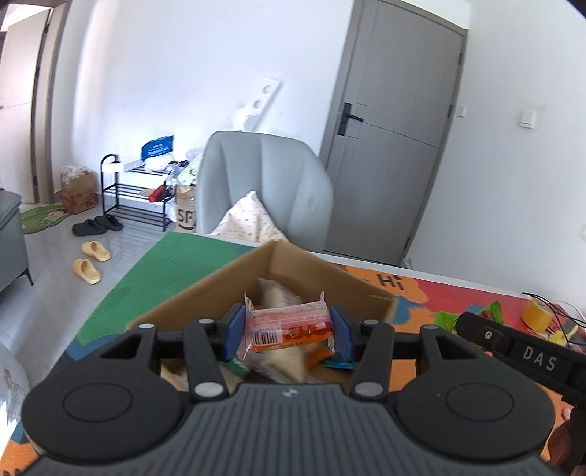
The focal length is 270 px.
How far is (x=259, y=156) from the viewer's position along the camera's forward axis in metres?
0.865

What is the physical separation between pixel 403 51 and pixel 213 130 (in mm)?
1450

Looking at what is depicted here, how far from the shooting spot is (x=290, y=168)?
35.48 inches

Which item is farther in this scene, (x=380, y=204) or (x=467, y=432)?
(x=380, y=204)

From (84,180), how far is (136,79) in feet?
3.111

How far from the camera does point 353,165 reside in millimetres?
1802

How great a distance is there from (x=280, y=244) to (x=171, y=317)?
15.5cm

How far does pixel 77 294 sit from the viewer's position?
1148 mm

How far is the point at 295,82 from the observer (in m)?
1.570

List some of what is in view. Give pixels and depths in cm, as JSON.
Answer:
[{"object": "box", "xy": [293, 271], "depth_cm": 31.6}]

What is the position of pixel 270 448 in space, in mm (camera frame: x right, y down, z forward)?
(-4, 39, 41)

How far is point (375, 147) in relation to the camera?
173.1 centimetres

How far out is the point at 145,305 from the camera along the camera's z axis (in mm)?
310

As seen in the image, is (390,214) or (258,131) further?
(390,214)

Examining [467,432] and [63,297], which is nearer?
[467,432]

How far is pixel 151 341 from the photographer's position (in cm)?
8.0

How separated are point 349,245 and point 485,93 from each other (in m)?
1.513

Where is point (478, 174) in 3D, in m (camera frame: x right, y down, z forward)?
(1.079, -0.403, 1.236)
